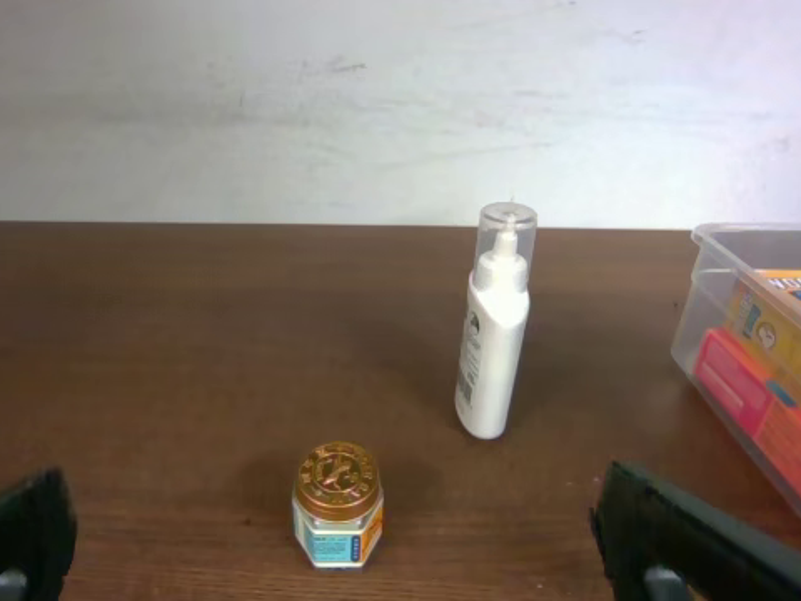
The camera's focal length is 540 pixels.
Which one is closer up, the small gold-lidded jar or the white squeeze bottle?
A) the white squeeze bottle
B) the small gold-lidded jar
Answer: B
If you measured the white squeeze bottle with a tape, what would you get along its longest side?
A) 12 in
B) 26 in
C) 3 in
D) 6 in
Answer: D
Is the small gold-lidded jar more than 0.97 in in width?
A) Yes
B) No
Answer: A
